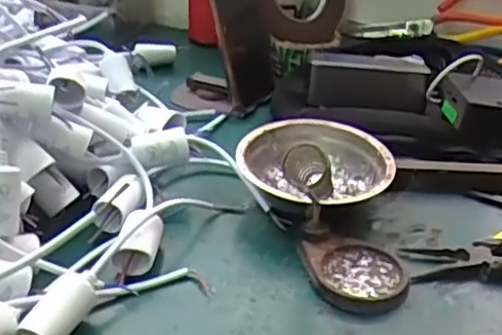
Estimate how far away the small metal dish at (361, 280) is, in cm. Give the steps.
Endpoints: (299, 251), (409, 291)
True size: about 8.3 cm
Size in the image = sqrt((409 - 299)^2 + (291 - 251)^2) = 117 px
Focal length: about 660 px
Depth = focal length * true size / size in the image = 660 * 8.3 / 117 = 46.8 cm
